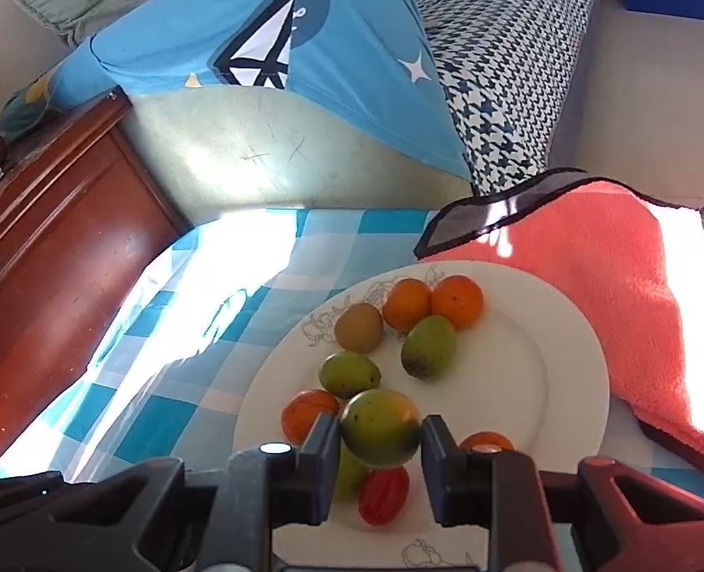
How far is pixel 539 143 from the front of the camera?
553 mm

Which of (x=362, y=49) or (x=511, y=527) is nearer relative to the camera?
(x=511, y=527)

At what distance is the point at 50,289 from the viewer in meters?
0.414

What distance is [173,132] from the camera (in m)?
0.462

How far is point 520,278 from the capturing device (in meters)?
0.285

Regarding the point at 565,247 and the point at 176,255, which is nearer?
the point at 565,247

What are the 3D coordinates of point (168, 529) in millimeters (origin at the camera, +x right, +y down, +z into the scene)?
(-30, 39, 73)

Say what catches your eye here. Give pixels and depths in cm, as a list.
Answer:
- yellow-orange blush [404,414]: 13.8 cm

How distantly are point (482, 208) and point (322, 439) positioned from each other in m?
0.272

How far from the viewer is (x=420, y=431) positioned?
0.451 ft

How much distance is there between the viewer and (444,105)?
14.52 inches

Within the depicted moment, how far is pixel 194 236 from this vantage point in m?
0.514

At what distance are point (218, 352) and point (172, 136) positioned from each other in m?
0.229

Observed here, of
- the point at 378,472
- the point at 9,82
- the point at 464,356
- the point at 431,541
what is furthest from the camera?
the point at 9,82

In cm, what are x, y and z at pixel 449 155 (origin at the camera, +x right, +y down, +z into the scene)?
(7.4, -10.1, 38.4)

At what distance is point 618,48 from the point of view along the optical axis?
46.37 inches

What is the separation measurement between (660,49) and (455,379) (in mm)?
1336

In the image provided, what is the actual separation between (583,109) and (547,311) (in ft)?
3.152
